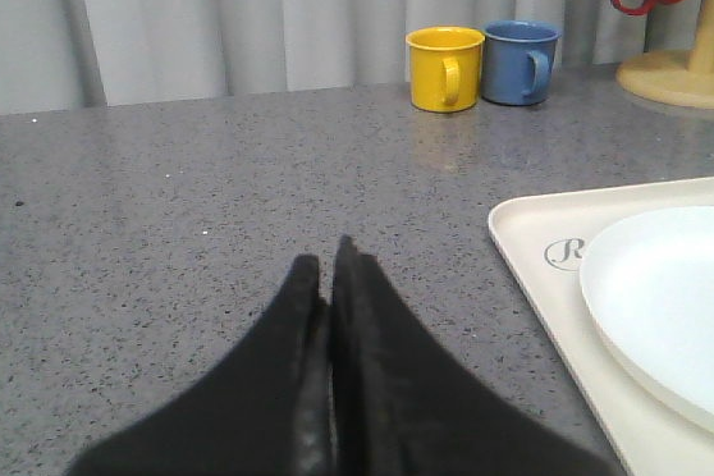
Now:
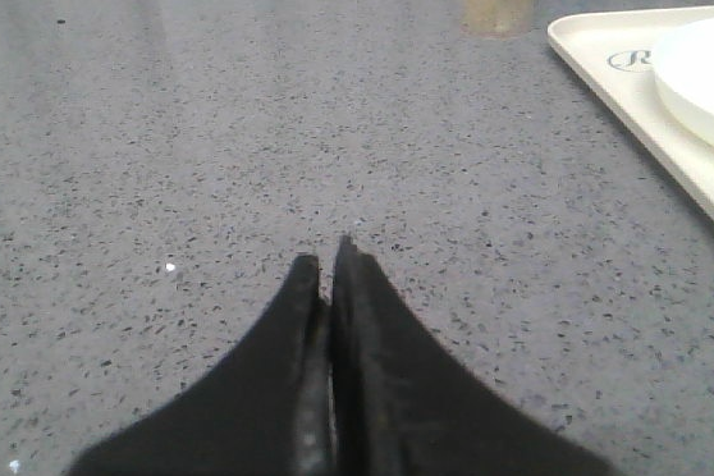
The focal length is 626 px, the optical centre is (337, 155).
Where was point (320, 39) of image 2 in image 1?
[276, 223]
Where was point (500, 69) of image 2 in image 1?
[446, 266]
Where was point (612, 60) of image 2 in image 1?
[547, 254]
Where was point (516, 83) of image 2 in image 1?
[460, 288]
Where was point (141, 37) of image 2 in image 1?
[100, 226]
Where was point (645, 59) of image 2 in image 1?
[578, 251]
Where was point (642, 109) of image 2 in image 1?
[576, 327]
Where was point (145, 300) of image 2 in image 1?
out of view
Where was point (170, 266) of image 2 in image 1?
out of view
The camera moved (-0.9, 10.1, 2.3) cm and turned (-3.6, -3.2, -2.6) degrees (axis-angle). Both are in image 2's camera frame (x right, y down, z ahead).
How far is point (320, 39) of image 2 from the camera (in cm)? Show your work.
Match in image 1: (276, 223)
Lens distortion: small
Corrected for the turn = (276, 223) rotated by (3.6, 3.2, 2.6) degrees = (309, 181)
Disparity in y = 181 - 39 = 142 px
Pixels from centre = 181 - 155 = 26 px
Depth = (focal length * move down - pixels from centre * move ahead) / disparity = (626 * 10.1 - 26 * 2.3) / 142 = (6322.6 - 59.8) / 142 = 6262.8 / 142 = 44.1 cm
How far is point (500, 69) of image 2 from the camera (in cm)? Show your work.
Match in image 1: (446, 266)
Lens distortion: small
Corrected for the turn = (446, 266) rotated by (3.6, 3.2, 2.6) degrees = (477, 232)
Disparity in y = 232 - 69 = 163 px
Pixels from centre = 232 - 155 = 77 px
Depth = (focal length * move down - pixels from centre * move ahead) / disparity = (626 * 10.1 - 77 * 2.3) / 163 = (6322.6 - 177.1) / 163 = 6145.5 / 163 = 37.7 cm
